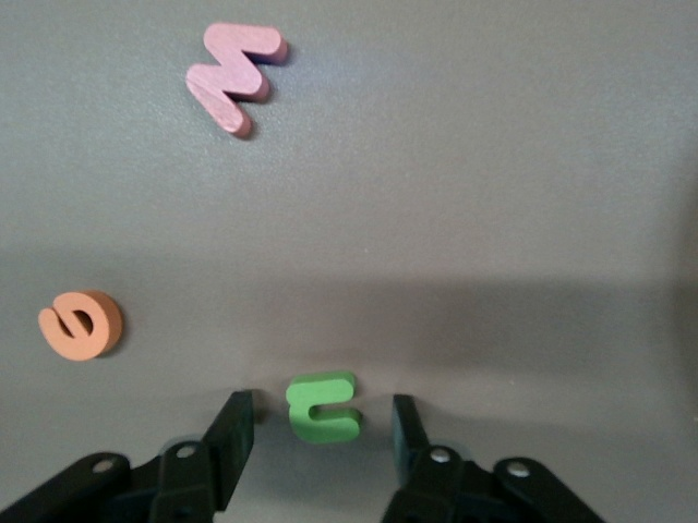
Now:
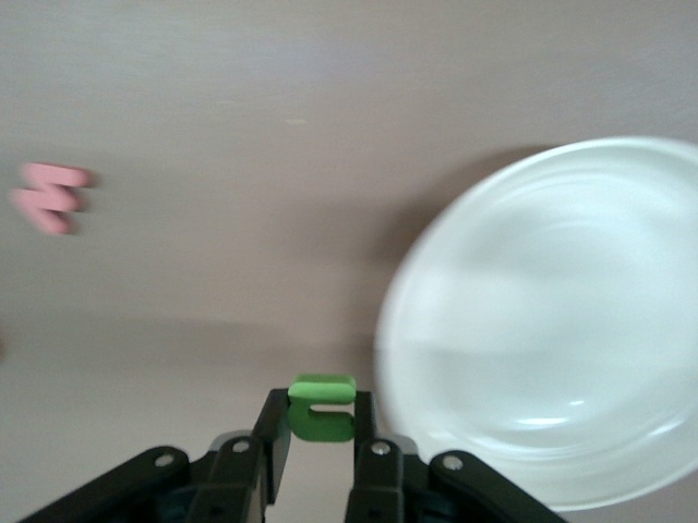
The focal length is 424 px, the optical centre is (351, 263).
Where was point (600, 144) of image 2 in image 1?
out of view
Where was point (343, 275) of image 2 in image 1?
[662, 185]
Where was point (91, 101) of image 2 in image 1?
out of view
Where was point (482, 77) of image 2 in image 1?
out of view
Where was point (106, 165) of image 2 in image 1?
[308, 32]
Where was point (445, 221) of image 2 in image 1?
out of view
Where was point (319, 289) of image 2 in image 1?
[621, 211]
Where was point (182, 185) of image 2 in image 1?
[418, 55]
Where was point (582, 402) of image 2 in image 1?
out of view
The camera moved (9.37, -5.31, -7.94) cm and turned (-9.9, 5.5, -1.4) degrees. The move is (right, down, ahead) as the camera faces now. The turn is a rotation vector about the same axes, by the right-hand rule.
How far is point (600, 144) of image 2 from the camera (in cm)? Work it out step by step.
In image 1: out of view, so can't triangulate
Estimated depth ~ 17.8 cm
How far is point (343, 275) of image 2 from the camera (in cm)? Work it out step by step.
In image 1: (662, 185)
Lens distortion: small
With the camera's turn undone = (662, 185) rotated by (9.9, -5.5, 1.4) degrees = (618, 121)
Disparity in x = 618 - 343 = 275 px
Pixels from centre = 618 - 351 = 267 px
Depth = (focal length * move right - pixels from centre * move ahead) / disparity = (424 * 9.37 - 267 * (-7.94)) / 275 = (3972.88 - (-2119.98)) / 275 = 6092.86 / 275 = 22.2 cm
